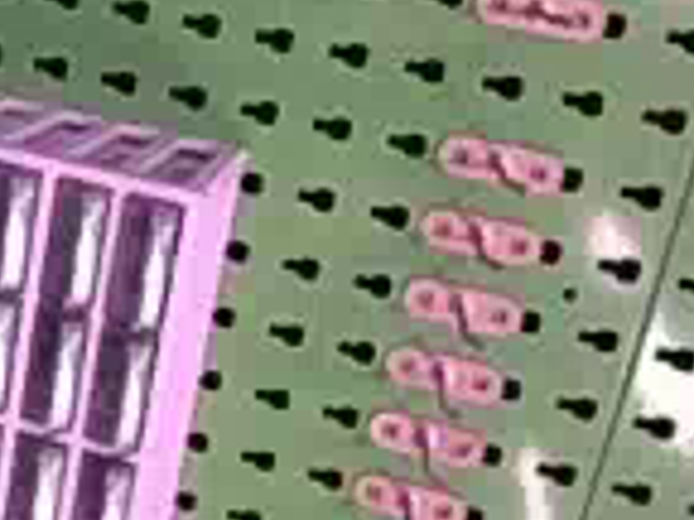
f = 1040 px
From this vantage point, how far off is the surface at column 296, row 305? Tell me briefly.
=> In this image, the depth of the surface at column 296, row 305 is roughly 731 mm.
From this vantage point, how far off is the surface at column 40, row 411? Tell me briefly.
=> In this image, the depth of the surface at column 40, row 411 is roughly 604 mm.
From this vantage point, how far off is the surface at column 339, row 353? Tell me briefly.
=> In this image, the depth of the surface at column 339, row 353 is roughly 739 mm.
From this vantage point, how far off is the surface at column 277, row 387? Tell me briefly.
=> In this image, the depth of the surface at column 277, row 387 is roughly 748 mm.
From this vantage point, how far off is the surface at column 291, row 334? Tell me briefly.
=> In this image, the depth of the surface at column 291, row 334 is roughly 766 mm.
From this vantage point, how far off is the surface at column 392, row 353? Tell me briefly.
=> In this image, the depth of the surface at column 392, row 353 is roughly 735 mm.
